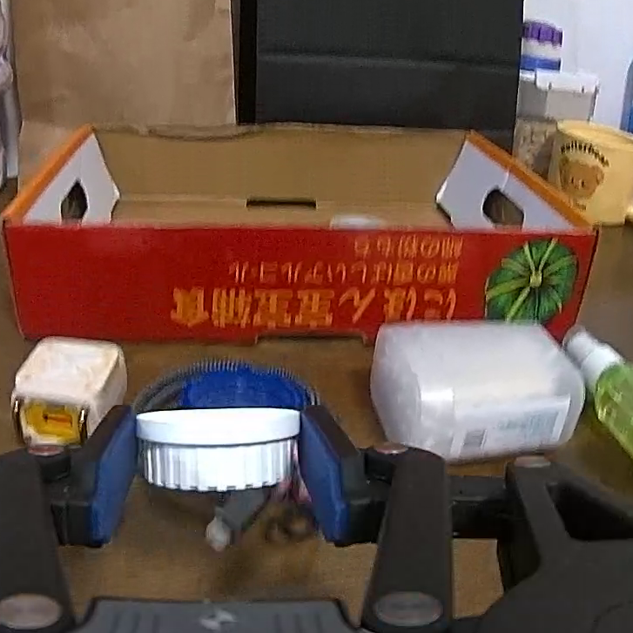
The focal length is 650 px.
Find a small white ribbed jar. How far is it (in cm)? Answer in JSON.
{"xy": [218, 452], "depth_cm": 13.3}
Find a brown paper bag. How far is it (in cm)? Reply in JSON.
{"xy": [124, 12], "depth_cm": 55.2}
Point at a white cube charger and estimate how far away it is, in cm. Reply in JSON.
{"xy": [68, 391], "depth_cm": 25.8}
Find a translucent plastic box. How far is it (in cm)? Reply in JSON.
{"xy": [477, 391], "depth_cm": 24.8}
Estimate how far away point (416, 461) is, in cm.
10.0
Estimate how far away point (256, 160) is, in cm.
54.2
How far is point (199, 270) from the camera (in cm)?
33.2
